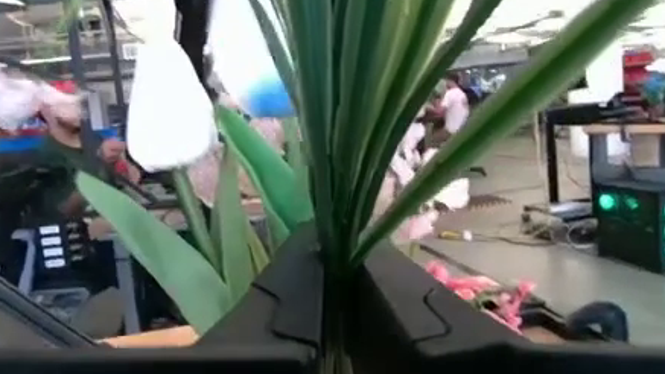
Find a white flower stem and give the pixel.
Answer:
[195,215]

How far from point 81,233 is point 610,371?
1985 millimetres

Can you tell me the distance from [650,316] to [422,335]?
2859mm

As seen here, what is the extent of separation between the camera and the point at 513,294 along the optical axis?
690mm

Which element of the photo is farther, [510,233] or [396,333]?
[510,233]

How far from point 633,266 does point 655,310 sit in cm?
63.4

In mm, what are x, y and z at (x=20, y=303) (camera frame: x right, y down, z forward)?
(-344, 129, 511)

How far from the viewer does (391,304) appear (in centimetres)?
7.1

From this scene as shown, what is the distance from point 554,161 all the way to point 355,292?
422.3 cm

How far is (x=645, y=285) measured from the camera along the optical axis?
2.822 m

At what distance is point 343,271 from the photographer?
89 millimetres

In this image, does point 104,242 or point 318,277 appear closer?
point 318,277

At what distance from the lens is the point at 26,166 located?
5.727 feet

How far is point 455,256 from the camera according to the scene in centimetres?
347.7

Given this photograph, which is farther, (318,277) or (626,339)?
(626,339)

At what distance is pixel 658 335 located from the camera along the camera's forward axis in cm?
229.1

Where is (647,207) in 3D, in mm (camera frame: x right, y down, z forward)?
(1747, 111, 2988)

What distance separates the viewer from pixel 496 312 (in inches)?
25.78
